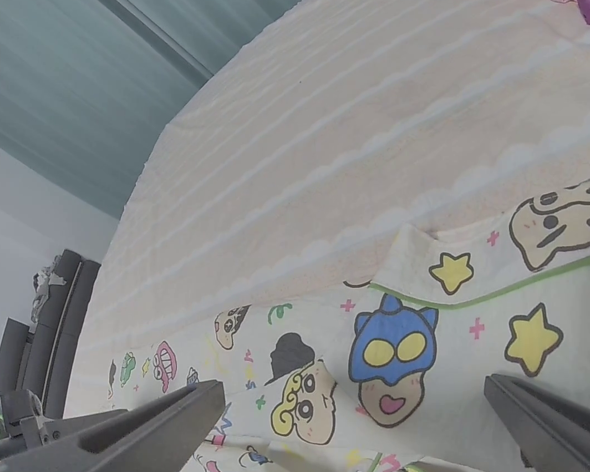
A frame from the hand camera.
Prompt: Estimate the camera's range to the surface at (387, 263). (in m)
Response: 0.138

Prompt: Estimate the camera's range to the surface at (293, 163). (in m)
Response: 0.288

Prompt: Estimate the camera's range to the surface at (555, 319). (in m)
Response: 0.067

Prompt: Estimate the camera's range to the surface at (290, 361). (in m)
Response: 0.166

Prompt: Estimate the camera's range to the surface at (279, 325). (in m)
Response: 0.180

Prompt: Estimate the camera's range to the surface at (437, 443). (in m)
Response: 0.085

